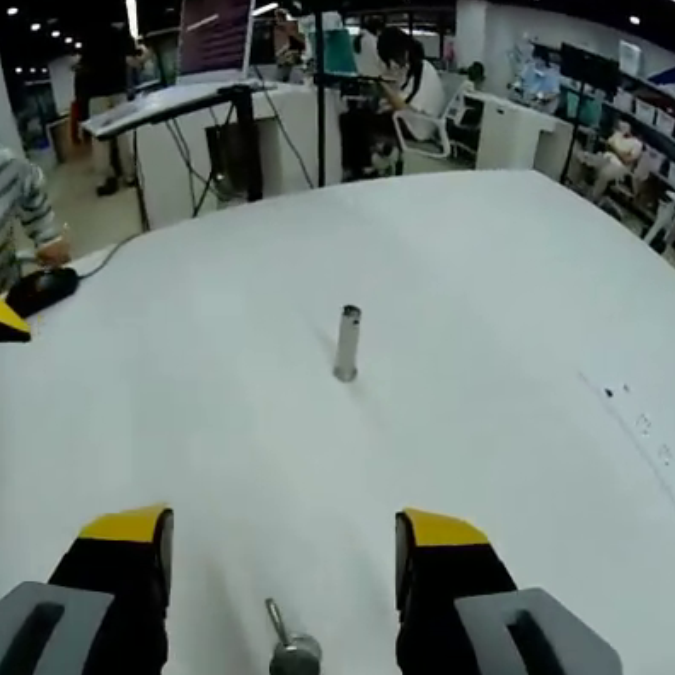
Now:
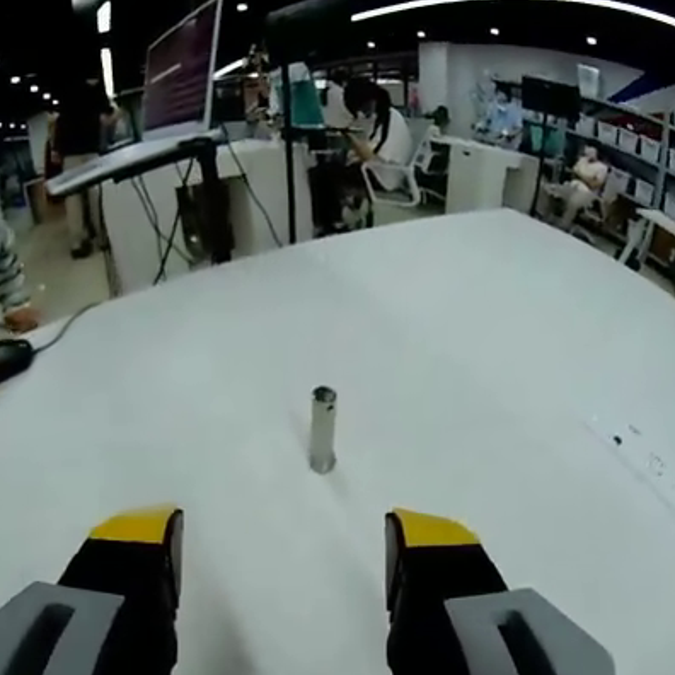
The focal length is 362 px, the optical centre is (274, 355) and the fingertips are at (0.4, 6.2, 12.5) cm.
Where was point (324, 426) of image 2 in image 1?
[349, 341]
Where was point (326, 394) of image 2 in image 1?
[352, 311]
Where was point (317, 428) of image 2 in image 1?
[343, 341]
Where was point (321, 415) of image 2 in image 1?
[347, 328]
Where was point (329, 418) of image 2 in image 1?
[354, 333]
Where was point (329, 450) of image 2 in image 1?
[352, 364]
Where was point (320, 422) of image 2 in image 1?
[345, 336]
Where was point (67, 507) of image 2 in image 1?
[104, 425]
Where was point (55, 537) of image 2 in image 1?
[94, 455]
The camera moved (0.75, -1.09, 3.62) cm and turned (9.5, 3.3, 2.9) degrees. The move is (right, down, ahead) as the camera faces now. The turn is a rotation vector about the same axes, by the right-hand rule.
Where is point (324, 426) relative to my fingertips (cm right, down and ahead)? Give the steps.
Same point in image 1: (349, 341)
Lens distortion: small
With the camera's turn undone = (349, 341) rotated by (-9.5, -3.3, -2.9) degrees = (329, 398)
Parallax in y = 398 - 426 = -28 px
Pixels from centre = 398 - 355 = 43 px
Depth = (focal length * move down - pixels from centre * move ahead) / parallax = (362 * (-1.09) - 43 * 3.62) / (-28) = (-394.58 - 155.66) / (-28) = -550.24 / (-28) = 19.7 cm
Right of the camera: about 2.8 cm
Down from the camera: about 4.0 cm
Offset = (right, down, depth) - fingertips = (2.8, 4.0, 19.7) - (0.4, 6.2, 12.5) = (2.4, -2.2, 7.2) cm
Between the fingers? no
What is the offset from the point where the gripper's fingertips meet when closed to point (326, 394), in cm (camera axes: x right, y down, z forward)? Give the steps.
Same point in image 1: (352, 311)
Lens distortion: too large to triangulate
Estimated depth: about 19.1 cm
Right of the camera = (x - centre x) * depth / focal length = (326 - 274) * 19.1 / 362 = 2.7 cm
Down from the camera = (y - centre y) * depth / focal length = (394 - 355) * 19.1 / 362 = 2.1 cm
Offset = (right, down, depth) - fingertips = (2.7, 2.1, 19.1) - (0.4, 6.2, 12.5) = (2.3, -4.1, 6.6) cm
Between the fingers? no
